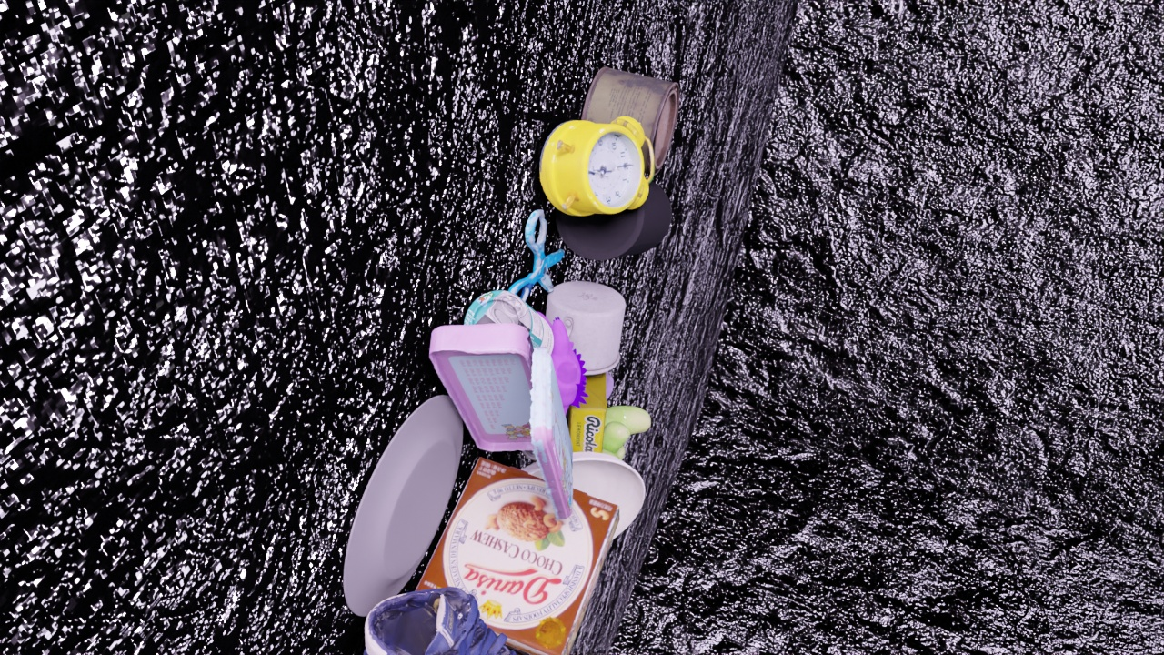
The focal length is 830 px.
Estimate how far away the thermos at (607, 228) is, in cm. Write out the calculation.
Edge pixels: (564, 242), (671, 207)
True span across the line of sight ≈ 11.8 cm
Apparent span = √((671 − 564)² + (242 − 207)²) = 113 px
Depth = focal length × true span / apparent span = 830 × 11.8 / 113 = 86.7 cm
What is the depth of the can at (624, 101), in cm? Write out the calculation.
Edge pixels: (582, 109), (674, 130)
True span across the line of sight ≈ 9.2 cm
Apparent span = √((674 − 582)² + (130 − 109)²) = 94 px
Depth = focal length × true span / apparent span = 830 × 9.2 / 94 = 81.2 cm
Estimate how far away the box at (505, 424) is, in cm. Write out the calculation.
Edge pixels: (462, 325), (567, 517)
True span across the line of sight ≈ 17.2 cm
Apparent span = √((567 − 462)² + (517 − 325)²) = 219 px
Depth = focal length × true span / apparent span = 830 × 17.2 / 219 = 65.2 cm
